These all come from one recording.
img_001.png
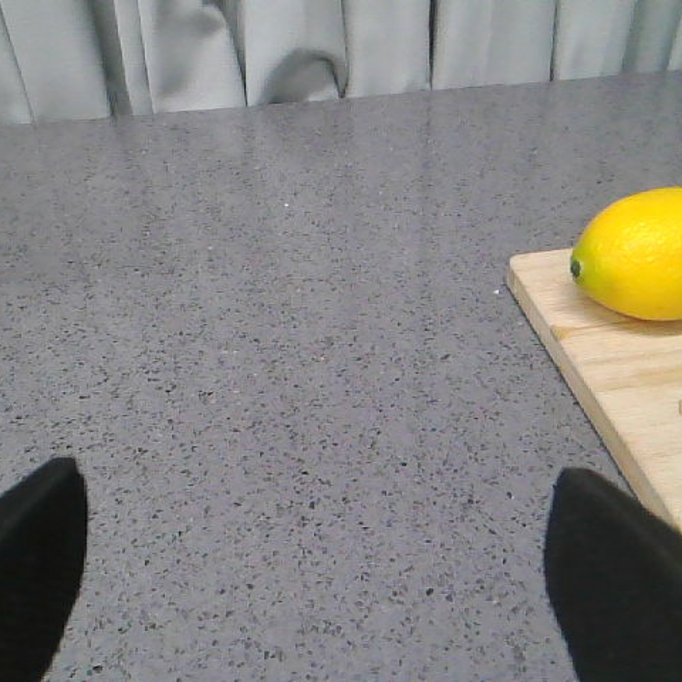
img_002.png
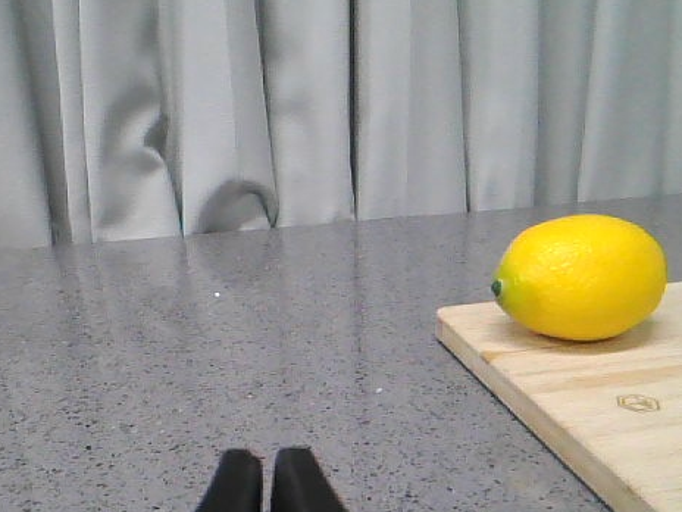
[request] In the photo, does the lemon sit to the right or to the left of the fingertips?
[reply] right
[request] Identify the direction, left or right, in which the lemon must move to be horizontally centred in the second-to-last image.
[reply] left
